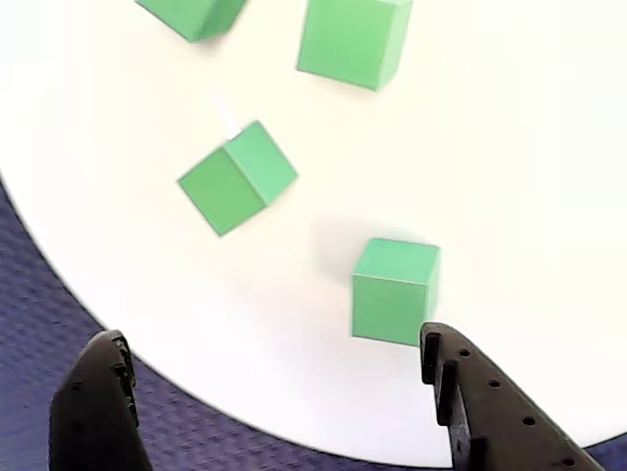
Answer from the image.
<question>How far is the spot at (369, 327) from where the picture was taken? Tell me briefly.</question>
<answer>14.9 centimeters or so.</answer>
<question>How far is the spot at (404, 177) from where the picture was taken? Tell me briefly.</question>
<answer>15.4 centimeters or so.</answer>
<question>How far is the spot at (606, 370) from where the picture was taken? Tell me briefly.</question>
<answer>15.7 centimeters or so.</answer>
